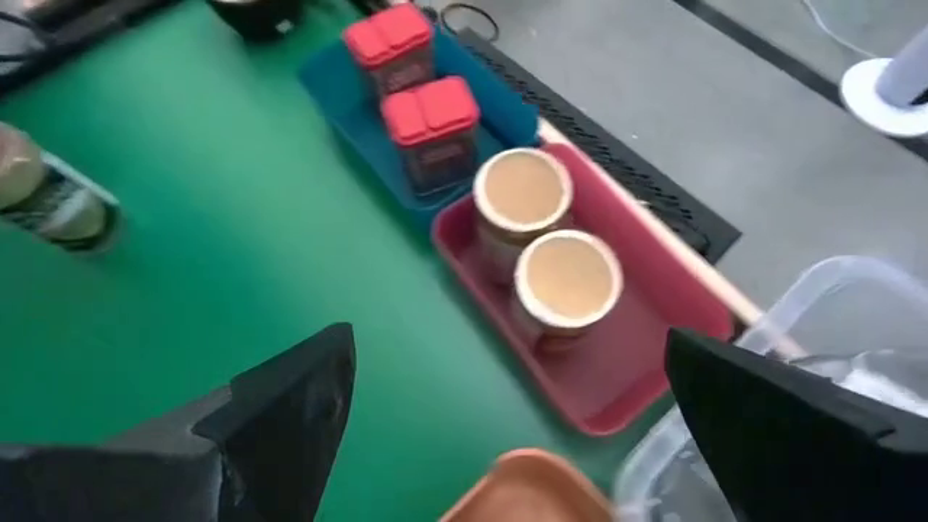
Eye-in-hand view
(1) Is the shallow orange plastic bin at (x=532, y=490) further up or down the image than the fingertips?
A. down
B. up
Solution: A. down
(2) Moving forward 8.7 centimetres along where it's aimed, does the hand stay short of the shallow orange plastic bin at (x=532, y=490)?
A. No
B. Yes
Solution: B. Yes
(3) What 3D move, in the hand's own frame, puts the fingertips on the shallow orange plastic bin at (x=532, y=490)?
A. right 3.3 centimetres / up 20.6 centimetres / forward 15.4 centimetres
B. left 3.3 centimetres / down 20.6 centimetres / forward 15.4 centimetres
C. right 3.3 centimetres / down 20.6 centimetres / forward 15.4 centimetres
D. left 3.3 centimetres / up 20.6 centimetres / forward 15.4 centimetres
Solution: C. right 3.3 centimetres / down 20.6 centimetres / forward 15.4 centimetres
